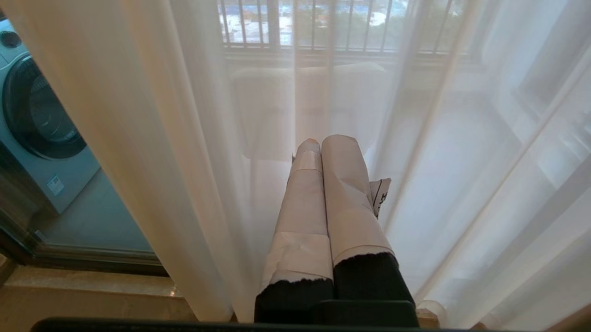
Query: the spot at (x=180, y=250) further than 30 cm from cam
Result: yes
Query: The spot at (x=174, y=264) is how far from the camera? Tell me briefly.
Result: 80 cm.
